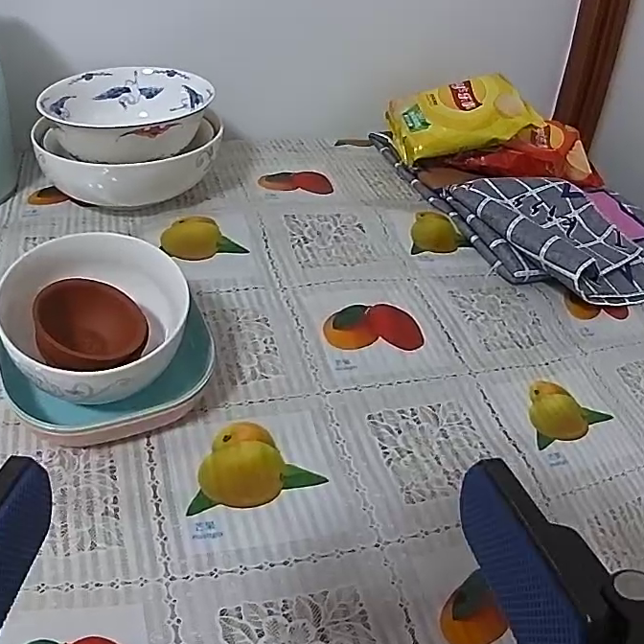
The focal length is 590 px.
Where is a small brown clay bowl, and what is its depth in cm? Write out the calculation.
Position in the image: (89, 322)
Edge pixels: (34, 324), (149, 324)
Span in pixels = 149 − 34 = 115 px
Real span ≈ 7.2 cm
Depth = focal length × real span ÷ span in pixels = 590 × 7.2 ÷ 115 = 36.9 cm
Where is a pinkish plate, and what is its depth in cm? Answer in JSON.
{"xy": [113, 434], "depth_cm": 34.7}
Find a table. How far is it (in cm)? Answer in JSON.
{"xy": [362, 456], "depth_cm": 36.8}
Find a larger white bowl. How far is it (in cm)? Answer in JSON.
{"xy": [127, 178], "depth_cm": 50.6}
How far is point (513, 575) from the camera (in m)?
0.089
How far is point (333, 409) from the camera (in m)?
0.395
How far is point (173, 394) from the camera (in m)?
0.361
